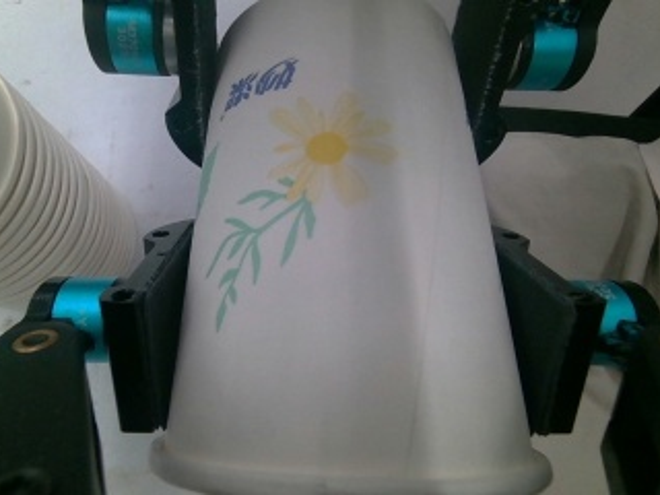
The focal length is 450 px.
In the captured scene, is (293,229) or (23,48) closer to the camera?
(293,229)

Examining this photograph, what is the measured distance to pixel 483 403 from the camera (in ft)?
0.20

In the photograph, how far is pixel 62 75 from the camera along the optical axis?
0.23m

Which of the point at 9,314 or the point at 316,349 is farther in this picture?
the point at 9,314

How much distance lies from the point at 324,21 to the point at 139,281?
0.05 m

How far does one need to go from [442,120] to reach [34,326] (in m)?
0.07

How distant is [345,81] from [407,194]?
0.068 feet

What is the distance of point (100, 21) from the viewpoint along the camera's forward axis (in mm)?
83

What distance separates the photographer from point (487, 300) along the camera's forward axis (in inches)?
2.76

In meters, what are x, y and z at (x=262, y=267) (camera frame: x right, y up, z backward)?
(-0.010, -0.003, -0.063)

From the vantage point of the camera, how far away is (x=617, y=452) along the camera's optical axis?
0.07 metres

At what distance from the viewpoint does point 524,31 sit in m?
0.09

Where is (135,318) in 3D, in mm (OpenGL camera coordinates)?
(-29, -10, -63)

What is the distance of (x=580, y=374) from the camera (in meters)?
0.07

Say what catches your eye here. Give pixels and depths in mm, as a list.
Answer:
- cup [339,310]: 61 mm

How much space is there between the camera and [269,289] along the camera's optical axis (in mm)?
62

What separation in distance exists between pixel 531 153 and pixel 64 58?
1.182 ft

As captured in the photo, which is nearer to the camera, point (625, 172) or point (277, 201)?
point (277, 201)
